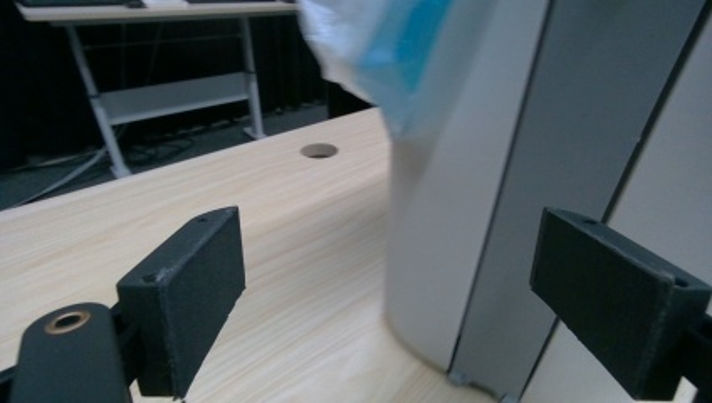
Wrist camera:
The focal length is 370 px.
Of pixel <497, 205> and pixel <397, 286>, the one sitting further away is pixel <397, 286>.
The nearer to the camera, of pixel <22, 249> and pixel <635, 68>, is pixel <635, 68>.
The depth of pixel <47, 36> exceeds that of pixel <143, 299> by 162 cm.
